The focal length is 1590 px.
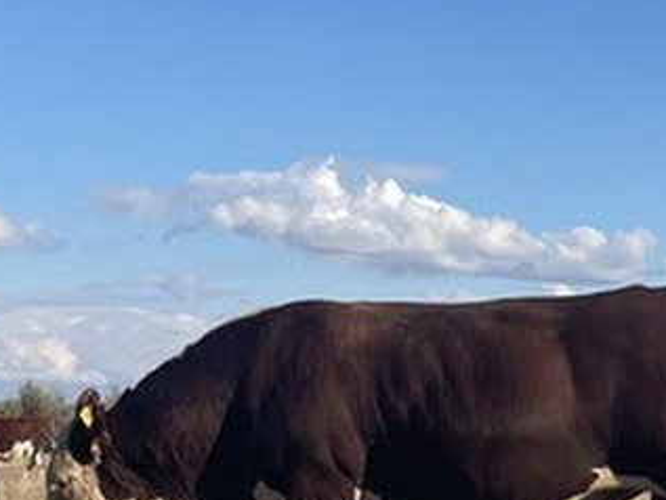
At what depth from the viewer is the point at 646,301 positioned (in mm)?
9261

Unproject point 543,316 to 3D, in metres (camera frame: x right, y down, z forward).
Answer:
(1.22, 0.39, 9.36)

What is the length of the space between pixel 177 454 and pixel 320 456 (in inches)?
42.4

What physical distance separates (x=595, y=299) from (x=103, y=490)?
3.26 metres

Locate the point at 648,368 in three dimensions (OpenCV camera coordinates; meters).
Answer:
(1.74, 0.66, 8.93)

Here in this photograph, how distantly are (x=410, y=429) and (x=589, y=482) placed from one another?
105 cm

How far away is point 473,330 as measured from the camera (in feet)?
30.7

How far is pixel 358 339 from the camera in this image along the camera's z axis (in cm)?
952

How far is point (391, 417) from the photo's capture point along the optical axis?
30.3 feet

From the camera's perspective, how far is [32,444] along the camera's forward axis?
3401cm

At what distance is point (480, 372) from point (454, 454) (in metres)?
0.49

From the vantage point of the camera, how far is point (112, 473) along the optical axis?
9.94 m

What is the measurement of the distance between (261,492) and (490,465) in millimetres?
1405

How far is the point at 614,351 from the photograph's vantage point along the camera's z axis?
9027 millimetres

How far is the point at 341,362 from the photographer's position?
31.0 ft

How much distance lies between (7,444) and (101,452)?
22.3 meters

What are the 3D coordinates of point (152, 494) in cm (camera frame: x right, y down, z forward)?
(-113, 154, 989)

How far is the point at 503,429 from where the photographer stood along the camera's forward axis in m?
8.99
